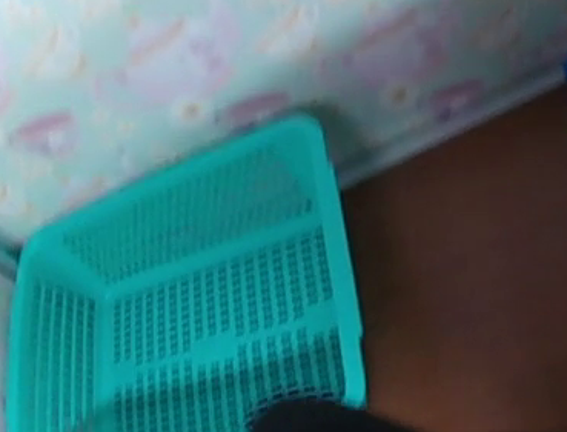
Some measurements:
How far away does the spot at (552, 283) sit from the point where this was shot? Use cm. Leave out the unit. 46.8
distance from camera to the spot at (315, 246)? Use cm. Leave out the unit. 59.2
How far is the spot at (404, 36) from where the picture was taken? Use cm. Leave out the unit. 52.2
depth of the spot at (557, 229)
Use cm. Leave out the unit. 48.5
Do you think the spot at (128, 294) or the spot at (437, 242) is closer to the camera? spot at (437, 242)
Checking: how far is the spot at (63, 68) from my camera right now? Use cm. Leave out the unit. 48.8
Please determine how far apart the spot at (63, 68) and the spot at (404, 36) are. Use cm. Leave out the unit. 28.3
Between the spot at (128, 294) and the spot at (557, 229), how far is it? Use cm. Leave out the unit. 43.7
